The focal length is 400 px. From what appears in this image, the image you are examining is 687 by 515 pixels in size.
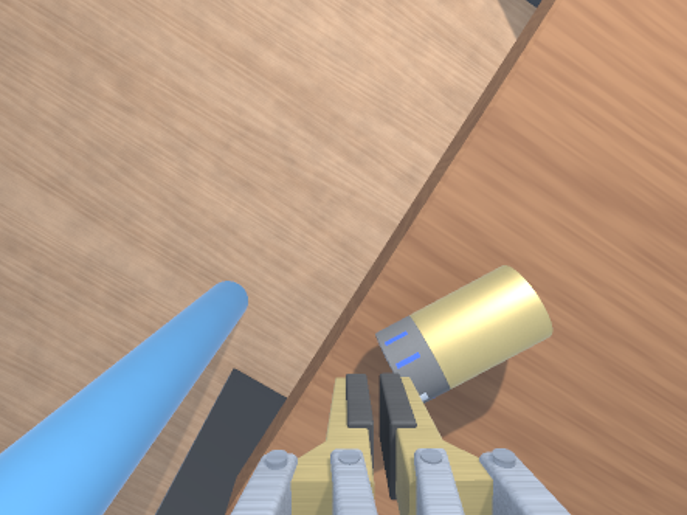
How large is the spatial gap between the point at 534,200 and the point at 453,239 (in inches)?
1.54

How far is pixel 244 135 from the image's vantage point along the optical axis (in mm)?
856

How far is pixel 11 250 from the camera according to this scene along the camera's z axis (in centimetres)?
86.4

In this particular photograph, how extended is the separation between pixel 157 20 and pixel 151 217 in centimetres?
40.6

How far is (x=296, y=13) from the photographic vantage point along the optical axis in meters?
0.83

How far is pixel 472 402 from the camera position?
0.19 m

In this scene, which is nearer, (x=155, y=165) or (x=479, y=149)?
(x=479, y=149)

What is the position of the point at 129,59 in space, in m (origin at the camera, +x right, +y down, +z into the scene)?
(-0.444, -0.411, 0.823)

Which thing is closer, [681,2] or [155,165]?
[681,2]

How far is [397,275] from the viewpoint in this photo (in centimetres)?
17.8

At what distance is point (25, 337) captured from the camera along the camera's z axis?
89.2 centimetres

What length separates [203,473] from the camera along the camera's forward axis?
0.59m

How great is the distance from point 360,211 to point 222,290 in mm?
338

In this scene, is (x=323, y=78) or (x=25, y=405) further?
(x=25, y=405)

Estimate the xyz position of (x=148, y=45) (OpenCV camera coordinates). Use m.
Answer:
(-0.404, -0.439, 0.821)

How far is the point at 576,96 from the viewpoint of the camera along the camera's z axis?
17.1 centimetres

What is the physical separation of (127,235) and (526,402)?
2.912 feet
